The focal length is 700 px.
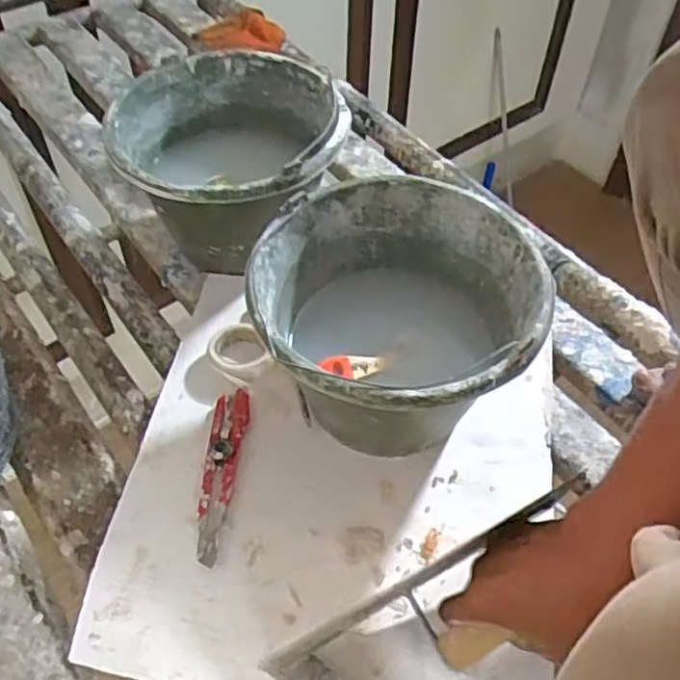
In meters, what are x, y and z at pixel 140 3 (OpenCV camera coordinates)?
(-0.323, -0.545, 1.138)

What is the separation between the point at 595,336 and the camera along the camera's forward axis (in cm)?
76.4

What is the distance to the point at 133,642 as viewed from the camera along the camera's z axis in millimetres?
550

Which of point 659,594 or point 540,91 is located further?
point 540,91

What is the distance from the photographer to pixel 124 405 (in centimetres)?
70.6

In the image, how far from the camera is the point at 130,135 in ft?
2.446

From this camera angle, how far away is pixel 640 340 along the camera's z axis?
77.1 cm

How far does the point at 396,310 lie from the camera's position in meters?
0.735

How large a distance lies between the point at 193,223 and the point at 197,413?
0.660 feet

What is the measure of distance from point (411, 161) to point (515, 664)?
642 millimetres

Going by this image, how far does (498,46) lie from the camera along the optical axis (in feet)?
7.731

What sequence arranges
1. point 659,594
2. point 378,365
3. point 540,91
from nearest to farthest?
point 659,594 < point 378,365 < point 540,91

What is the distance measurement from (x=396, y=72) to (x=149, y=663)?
2234 millimetres

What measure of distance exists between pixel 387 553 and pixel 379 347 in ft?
0.767

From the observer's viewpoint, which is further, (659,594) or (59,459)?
(59,459)

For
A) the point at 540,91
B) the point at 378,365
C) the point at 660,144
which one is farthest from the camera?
the point at 540,91

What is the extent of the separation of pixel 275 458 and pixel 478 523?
0.191m

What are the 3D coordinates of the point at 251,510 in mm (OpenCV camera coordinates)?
(-77, 149, 618)

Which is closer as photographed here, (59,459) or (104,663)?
(104,663)

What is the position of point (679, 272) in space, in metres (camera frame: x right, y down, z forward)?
(0.223, -0.045, 0.462)

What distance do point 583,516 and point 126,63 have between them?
0.948m

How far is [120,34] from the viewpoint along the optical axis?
1.092 m

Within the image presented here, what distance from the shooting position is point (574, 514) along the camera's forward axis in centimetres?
45.7
